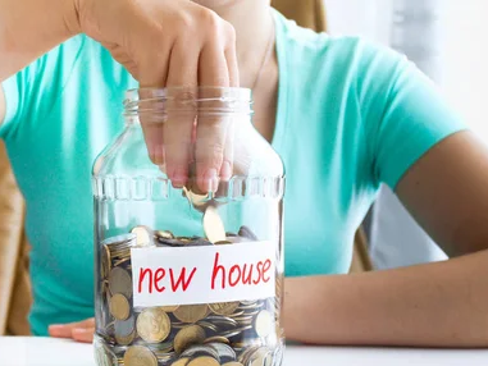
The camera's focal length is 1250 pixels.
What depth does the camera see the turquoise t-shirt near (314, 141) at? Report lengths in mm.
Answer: approx. 1094 mm
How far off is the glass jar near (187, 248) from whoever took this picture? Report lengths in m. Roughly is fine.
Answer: approx. 0.71 m
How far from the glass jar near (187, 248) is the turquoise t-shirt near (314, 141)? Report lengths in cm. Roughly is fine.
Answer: approx. 41 cm
